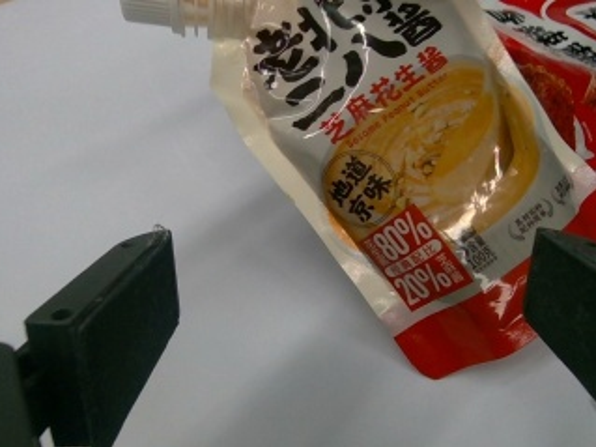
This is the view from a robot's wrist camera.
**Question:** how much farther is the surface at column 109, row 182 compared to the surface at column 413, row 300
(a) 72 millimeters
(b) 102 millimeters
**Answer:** (a) 72 millimeters

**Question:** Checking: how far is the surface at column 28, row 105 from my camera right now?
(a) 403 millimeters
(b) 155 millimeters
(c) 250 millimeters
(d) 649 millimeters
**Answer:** (c) 250 millimeters

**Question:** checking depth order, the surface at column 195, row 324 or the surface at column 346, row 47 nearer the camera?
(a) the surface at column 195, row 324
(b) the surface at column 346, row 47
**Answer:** (b) the surface at column 346, row 47

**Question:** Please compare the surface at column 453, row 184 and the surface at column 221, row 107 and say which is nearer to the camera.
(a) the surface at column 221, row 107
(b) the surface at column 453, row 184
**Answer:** (b) the surface at column 453, row 184

